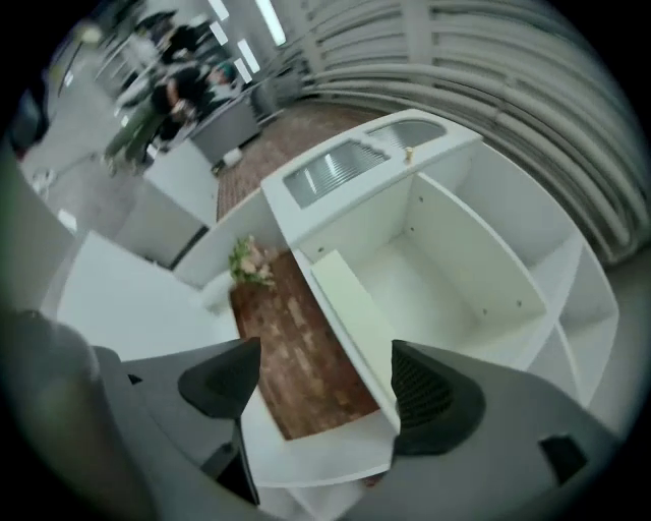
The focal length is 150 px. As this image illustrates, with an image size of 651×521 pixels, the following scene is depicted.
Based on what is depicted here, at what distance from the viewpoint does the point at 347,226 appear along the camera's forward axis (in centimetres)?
32.1

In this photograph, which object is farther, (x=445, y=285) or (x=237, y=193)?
(x=237, y=193)

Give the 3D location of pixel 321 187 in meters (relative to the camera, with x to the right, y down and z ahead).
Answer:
(-0.010, -0.168, 0.329)

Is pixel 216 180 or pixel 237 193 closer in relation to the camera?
pixel 237 193

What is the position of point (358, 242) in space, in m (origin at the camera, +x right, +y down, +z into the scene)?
(0.085, -0.050, 0.398)

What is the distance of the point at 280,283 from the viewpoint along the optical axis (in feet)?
2.130

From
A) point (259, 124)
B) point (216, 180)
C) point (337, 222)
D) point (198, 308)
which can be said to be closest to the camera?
point (337, 222)

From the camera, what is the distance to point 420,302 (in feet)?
1.308

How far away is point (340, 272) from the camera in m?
0.244

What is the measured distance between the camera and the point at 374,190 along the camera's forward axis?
0.913ft

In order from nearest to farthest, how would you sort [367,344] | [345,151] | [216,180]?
[367,344] → [345,151] → [216,180]

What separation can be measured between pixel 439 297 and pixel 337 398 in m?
0.460

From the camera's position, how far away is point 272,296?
63.6cm

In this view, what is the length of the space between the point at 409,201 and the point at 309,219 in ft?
0.896

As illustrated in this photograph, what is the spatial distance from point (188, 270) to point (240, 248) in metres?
0.258

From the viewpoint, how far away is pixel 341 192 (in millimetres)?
292

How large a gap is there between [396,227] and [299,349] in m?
0.535

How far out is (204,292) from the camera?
548mm

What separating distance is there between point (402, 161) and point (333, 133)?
3.904 feet

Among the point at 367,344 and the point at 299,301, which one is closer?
the point at 367,344

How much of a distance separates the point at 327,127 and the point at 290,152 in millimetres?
448

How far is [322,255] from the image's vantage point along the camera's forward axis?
0.360m

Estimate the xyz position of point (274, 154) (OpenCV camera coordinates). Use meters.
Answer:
(-0.491, -1.012, 1.233)
